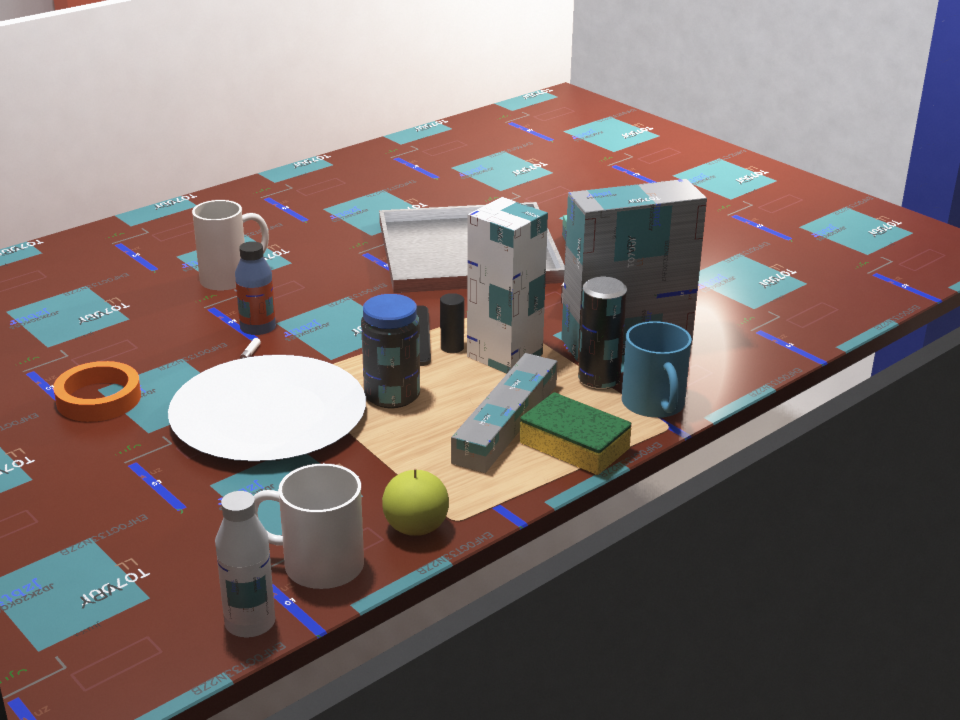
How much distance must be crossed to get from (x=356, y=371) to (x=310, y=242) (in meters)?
0.388

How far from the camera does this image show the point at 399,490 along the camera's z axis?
4.628ft

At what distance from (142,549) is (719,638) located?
593 mm

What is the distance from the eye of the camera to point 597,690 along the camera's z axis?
1.182 meters

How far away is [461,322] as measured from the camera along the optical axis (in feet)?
5.737

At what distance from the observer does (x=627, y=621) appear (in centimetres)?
116.9

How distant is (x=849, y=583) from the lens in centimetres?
144.4

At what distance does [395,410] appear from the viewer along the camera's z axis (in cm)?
164.8

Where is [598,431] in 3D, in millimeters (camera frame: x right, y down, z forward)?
(134, 81, 1547)

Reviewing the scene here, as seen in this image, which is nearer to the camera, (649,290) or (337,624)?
(337,624)

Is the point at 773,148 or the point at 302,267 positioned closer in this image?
the point at 302,267

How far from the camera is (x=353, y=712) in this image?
3.171ft

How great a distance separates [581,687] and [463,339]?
686 mm

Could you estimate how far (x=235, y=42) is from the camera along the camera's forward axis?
84.51 inches

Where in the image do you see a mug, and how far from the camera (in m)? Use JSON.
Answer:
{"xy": [656, 372], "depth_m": 1.607}

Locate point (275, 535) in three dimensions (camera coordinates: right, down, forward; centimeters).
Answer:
(-20.9, 17.9, 139.6)

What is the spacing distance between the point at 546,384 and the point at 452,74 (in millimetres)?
988

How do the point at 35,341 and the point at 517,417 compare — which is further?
the point at 35,341
